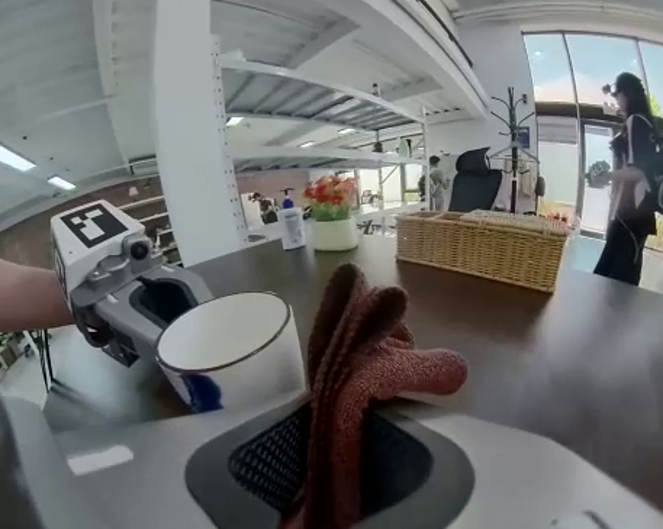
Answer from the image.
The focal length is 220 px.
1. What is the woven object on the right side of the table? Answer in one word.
Basket
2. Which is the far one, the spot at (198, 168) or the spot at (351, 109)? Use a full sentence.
Of the spot at (198, 168) and the spot at (351, 109), the more distant from the viewpoint is the spot at (351, 109).
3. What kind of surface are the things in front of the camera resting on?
A dark brown tabletop
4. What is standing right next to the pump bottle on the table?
A pale pot of red and orange flowers is next to the pump bottle.
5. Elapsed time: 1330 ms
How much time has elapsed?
1330 ms
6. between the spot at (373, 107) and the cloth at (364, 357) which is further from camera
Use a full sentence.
In this photo, of the spot at (373, 107) and the cloth at (364, 357), the more distant one is the spot at (373, 107).
